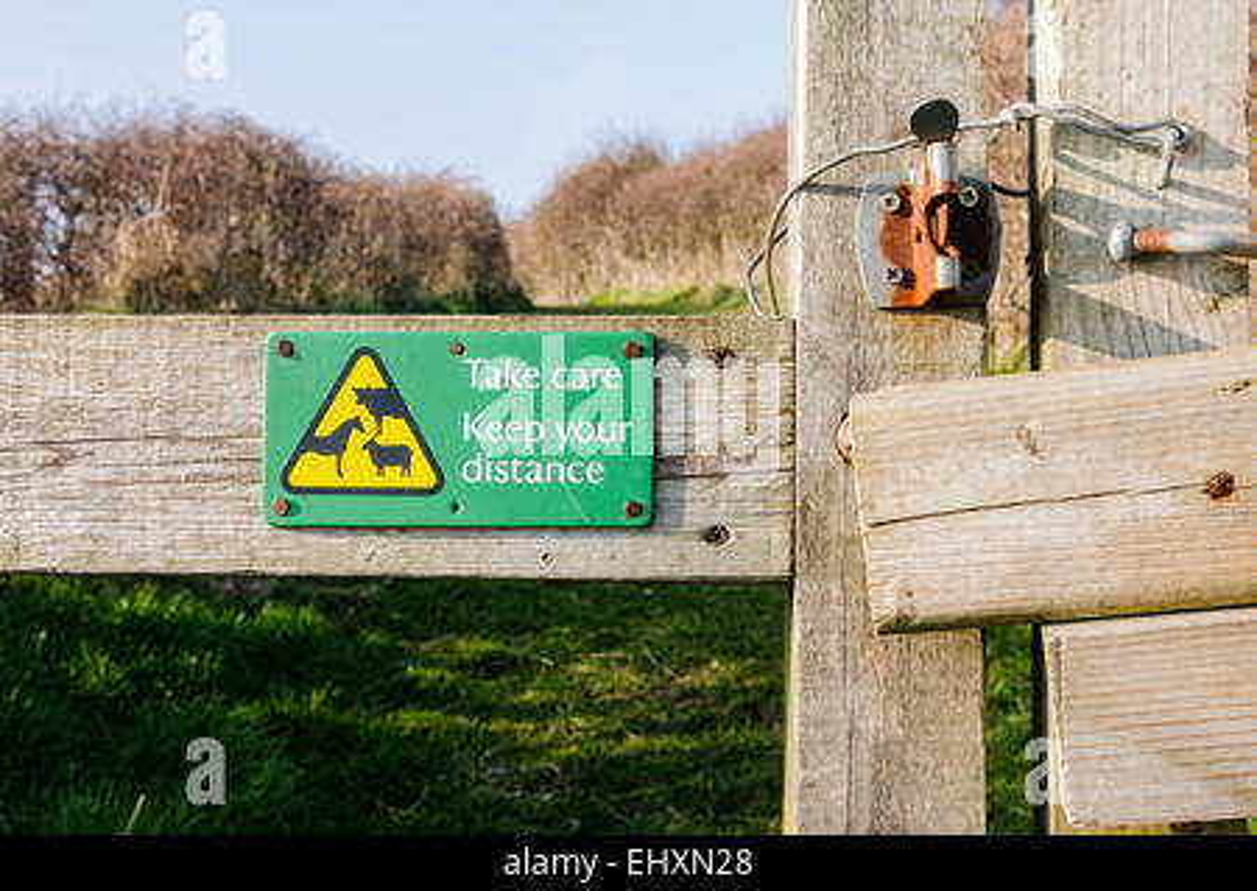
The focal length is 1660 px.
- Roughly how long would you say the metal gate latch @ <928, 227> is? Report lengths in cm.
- Probably 8.4cm.
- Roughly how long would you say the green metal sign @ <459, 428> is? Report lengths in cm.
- Probably 16.5cm.
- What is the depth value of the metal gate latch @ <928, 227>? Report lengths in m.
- The metal gate latch @ <928, 227> sits about 0.679m away.
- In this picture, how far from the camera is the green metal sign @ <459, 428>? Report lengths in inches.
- Its depth is about 27.9in.
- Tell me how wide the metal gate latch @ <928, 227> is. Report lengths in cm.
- I'd estimate 5.9cm.
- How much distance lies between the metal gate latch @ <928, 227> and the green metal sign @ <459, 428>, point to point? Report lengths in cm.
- Roughly 21.4cm in a straight line.
